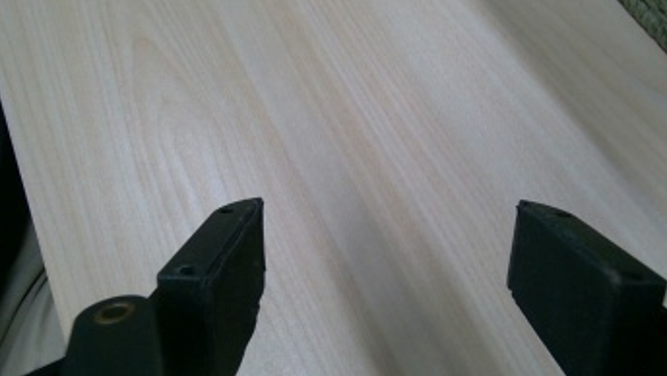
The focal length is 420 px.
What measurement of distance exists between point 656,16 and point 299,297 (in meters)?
0.159

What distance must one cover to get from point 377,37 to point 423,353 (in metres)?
0.121

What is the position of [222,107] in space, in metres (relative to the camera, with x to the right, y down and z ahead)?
(-0.046, -0.033, 0.175)

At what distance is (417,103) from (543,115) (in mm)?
45

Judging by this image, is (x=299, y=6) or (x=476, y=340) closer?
(x=476, y=340)

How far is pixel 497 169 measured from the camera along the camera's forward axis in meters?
0.147

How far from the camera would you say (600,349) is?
0.220ft

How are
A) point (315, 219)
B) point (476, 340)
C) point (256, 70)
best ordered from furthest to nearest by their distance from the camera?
point (256, 70)
point (315, 219)
point (476, 340)

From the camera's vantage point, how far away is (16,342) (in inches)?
9.57

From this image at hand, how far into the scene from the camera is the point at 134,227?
16.7cm

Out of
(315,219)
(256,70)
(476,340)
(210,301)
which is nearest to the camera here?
(210,301)

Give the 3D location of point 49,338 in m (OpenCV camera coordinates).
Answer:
(-0.160, 0.085, 0.240)

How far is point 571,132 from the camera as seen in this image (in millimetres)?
145

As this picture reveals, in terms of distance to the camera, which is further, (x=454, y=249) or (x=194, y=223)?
(x=194, y=223)

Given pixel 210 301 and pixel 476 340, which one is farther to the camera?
pixel 476 340

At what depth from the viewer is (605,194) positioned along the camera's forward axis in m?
0.137

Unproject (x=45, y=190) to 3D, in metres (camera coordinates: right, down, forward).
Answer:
(-0.121, 0.001, 0.180)

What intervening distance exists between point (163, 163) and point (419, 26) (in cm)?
11.7

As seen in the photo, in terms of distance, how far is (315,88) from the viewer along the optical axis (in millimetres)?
170

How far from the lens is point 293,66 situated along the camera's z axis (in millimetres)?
174

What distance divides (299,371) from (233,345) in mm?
70

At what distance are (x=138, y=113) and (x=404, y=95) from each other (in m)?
0.112

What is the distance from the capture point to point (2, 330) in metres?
0.246
